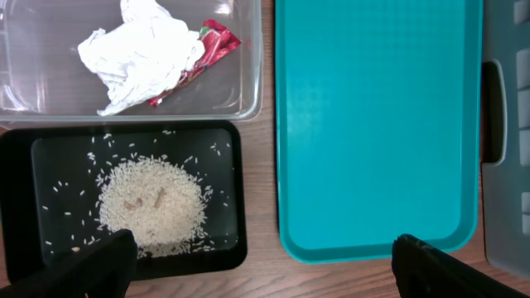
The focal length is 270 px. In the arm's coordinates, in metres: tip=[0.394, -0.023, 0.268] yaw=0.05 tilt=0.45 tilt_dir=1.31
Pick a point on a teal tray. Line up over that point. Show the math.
Teal tray: at (378, 58)
Spot straight below the gripper: (236, 168)
Gap right in the picture ≈ 0.200 m
Gap up in the picture ≈ 0.156 m
Picture right, in the arm's axes = (cos(yaw), sin(yaw)) = (cos(0.05), sin(0.05)) = (0.999, 0.050)
Picture up, in the arm's axes = (-sin(yaw), cos(yaw)) = (-0.050, 0.999)
Move = gap right × picture right + gap up × picture up = 0.200 × (0.999, 0.050) + 0.156 × (-0.050, 0.999) = (0.192, 0.166) m
New position = tip + move = (0.394, -0.023) + (0.192, 0.166) = (0.586, 0.143) m
Distance to move = √(0.192² + 0.166²) = 0.254 m
Lined up to begin with (within 0.02 m)? 0.254 ≥ 0.02, so no
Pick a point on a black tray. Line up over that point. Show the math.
Black tray: at (43, 152)
Spot straight below the gripper: (236, 168)
Gap right in the picture ≈ -0.239 m
Gap up in the picture ≈ 0.021 m
Picture right, in the arm's axes = (cos(yaw), sin(yaw)) = (cos(0.05), sin(0.05)) = (0.999, 0.050)
Picture up, in the arm's axes = (-sin(yaw), cos(yaw)) = (-0.050, 0.999)
Move = gap right × picture right + gap up × picture up = -0.239 × (0.999, 0.050) + 0.021 × (-0.050, 0.999) = (-0.240, 0.009) m
New position = tip + move = (0.394, -0.023) + (-0.240, 0.009) = (0.154, -0.014) m
Distance to move = √((-0.240)² + 0.009²) = 0.240 m
Lined up to begin with (within 0.02 m)? 0.240 ≥ 0.02, so no
